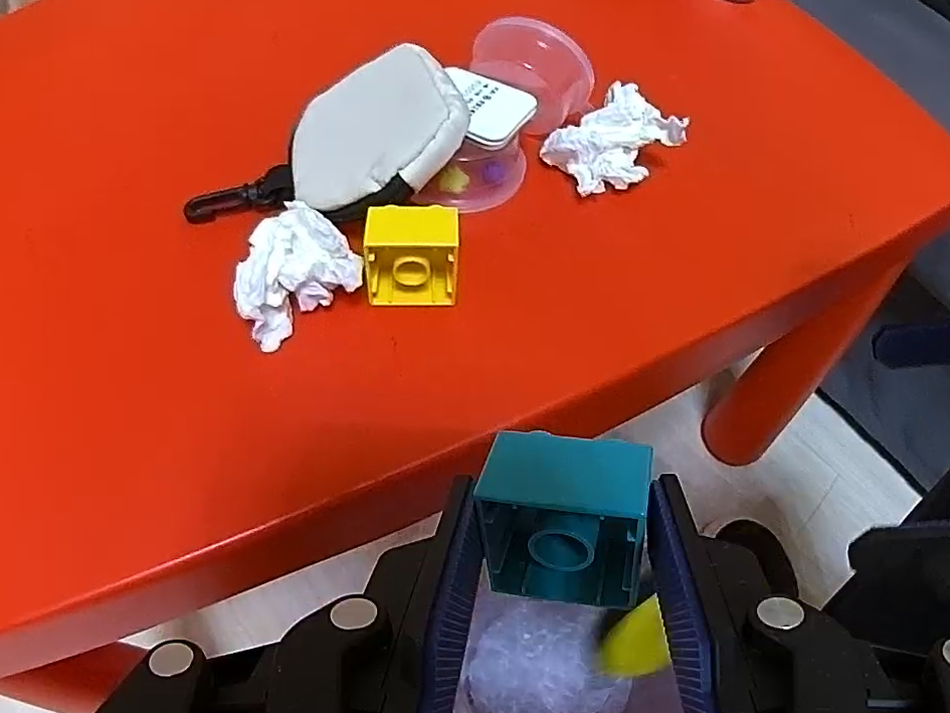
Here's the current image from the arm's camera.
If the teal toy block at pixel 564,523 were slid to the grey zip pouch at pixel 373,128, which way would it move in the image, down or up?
up
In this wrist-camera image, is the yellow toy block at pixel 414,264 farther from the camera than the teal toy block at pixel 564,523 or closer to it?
farther
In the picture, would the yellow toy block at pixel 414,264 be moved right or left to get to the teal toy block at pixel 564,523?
right
